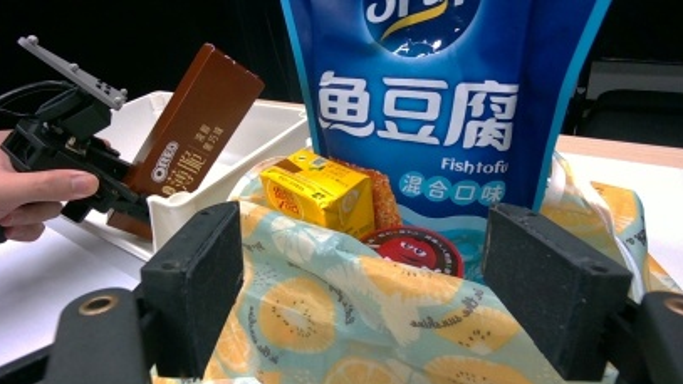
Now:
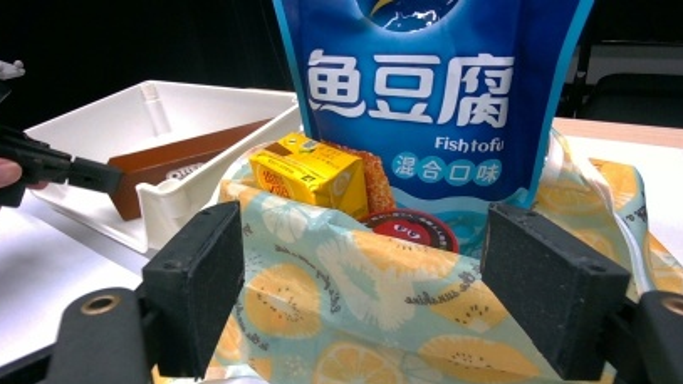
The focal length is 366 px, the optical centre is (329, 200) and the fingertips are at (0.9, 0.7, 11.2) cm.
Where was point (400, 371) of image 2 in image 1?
out of view
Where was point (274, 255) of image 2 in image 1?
[287, 269]
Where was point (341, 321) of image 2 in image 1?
[355, 331]
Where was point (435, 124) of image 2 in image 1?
[441, 146]
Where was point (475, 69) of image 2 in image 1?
[481, 95]
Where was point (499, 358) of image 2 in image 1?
[501, 378]
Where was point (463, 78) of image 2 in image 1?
[469, 103]
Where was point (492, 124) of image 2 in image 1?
[497, 148]
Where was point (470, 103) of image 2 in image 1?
[476, 126]
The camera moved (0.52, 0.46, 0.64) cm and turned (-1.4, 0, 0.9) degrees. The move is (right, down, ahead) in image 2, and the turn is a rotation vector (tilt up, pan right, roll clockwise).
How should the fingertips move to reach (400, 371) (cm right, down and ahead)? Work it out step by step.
Same point in image 1: out of view, so can't triangulate
Depth ≈ 16.5 cm
Right of the camera = (x - centre x) × depth / focal length = (400 - 329) × 16.5 / 366 = 3.2 cm
Down from the camera = (y - centre y) × depth / focal length = (371 - 200) × 16.5 / 366 = 7.7 cm
Offset = (right, down, depth) - fingertips = (3.2, 7.7, 16.5) - (0.9, 0.7, 11.2) = (2.3, 7.0, 5.3) cm
Between the fingers? no
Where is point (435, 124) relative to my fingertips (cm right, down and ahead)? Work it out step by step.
Same point in image 1: (441, 146)
Lens distortion: small
With the camera's turn undone = (441, 146) rotated by (1.4, 0, -0.9) degrees = (441, 135)
Parallax in y = 135 - 124 = 11 px
Pixels from centre = 135 - 200 = -65 px
Depth = (focal length × move down - pixels from centre × move ahead) / parallax = (366 × 0.46 - (-65) × 0.64) / 11 = (168.36 - (-41.6)) / 11 = 209.96 / 11 = 19.1 cm
Right of the camera = (x - centre x) × depth / focal length = (435 - 329) × 19.1 / 366 = 5.5 cm
Down from the camera = (y - centre y) × depth / focal length = (124 - 200) × 19.1 / 366 = -4.0 cm
Offset = (right, down, depth) - fingertips = (5.5, -4.0, 19.1) - (0.9, 0.7, 11.2) = (4.6, -4.7, 7.9) cm
Between the fingers? no
